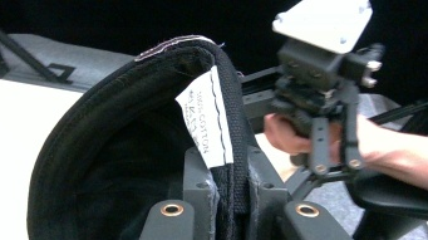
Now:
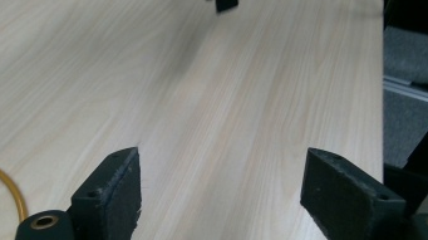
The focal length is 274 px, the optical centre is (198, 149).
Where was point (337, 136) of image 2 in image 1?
out of view
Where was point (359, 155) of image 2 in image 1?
out of view
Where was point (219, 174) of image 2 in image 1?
out of view
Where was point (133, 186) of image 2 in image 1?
on the gripper
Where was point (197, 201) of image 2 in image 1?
out of view
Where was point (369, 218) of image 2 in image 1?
on the gripper
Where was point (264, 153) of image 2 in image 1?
out of view
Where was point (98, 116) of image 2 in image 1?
out of view
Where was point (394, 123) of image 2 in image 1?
hidden
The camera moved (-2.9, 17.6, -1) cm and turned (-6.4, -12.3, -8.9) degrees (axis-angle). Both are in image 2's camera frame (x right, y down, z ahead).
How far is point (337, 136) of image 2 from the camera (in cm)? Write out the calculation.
Same point in image 1: out of view, so can't triangulate
Depth by eye: about 24.0 cm
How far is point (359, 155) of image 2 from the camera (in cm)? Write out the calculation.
Same point in image 1: out of view, so can't triangulate
Depth by eye: about 23.0 cm
